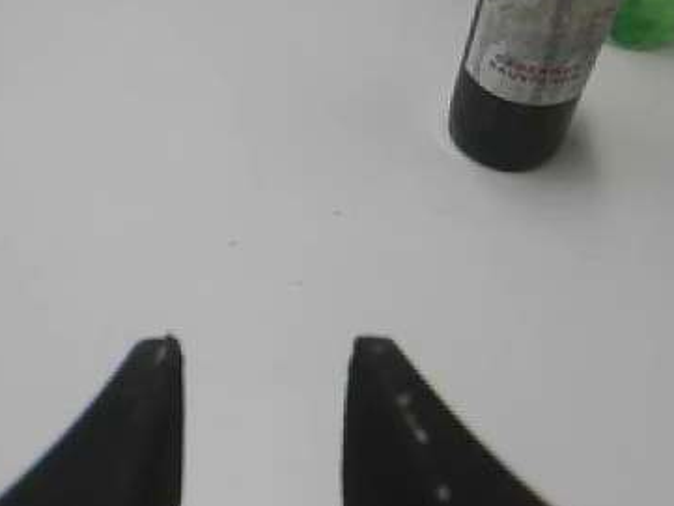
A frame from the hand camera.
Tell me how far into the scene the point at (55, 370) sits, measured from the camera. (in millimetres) Depth: 376 millimetres.
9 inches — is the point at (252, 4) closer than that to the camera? no
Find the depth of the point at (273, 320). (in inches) About 15.8 inches from the camera.
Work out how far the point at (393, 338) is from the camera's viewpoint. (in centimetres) About 40.0 centimetres.
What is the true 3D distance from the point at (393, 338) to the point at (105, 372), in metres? Around 0.122 metres.
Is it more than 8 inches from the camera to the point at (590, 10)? yes
